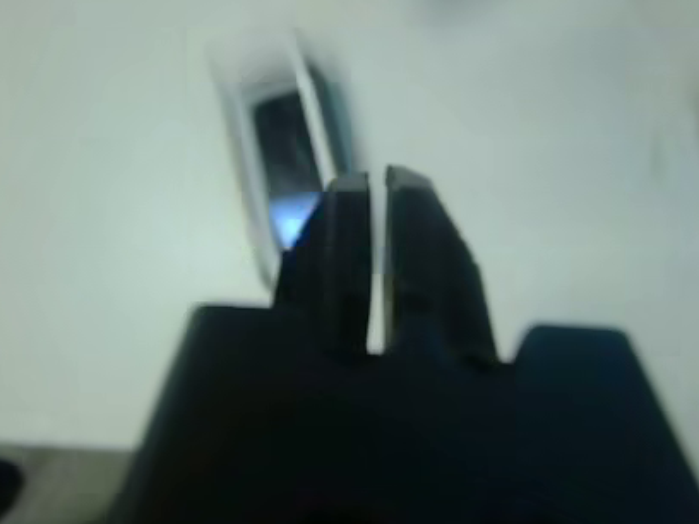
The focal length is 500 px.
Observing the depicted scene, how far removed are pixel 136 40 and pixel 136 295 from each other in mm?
150

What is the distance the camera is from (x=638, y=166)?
0.719 feet

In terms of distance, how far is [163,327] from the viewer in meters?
0.284

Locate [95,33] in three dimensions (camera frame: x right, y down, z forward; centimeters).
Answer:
(-15.4, -13.9, 30.4)

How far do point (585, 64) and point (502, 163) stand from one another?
6.0cm

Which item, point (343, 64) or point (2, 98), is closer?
point (343, 64)

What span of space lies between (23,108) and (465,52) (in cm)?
27.1

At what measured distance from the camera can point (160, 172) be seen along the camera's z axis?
289 millimetres

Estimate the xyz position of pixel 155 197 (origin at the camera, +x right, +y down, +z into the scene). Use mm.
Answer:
(-109, -37, 289)

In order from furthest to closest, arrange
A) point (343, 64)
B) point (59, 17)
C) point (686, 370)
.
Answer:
point (59, 17) → point (343, 64) → point (686, 370)

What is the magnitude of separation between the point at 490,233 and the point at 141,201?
7.66 inches

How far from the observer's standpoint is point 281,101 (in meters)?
0.245

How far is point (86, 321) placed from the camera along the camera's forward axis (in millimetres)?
298

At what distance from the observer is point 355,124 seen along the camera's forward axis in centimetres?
25.7

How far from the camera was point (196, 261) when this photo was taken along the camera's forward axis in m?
0.280

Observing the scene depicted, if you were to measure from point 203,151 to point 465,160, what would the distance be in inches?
5.68

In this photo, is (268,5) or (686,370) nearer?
(686,370)

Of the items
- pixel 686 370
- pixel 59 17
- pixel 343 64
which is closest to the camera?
pixel 686 370

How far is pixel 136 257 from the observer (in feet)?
0.954

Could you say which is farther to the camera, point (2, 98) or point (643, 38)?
point (2, 98)

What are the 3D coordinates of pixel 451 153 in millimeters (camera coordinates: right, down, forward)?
(50, -54, 243)

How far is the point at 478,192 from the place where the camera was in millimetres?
239

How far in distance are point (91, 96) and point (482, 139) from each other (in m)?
0.232
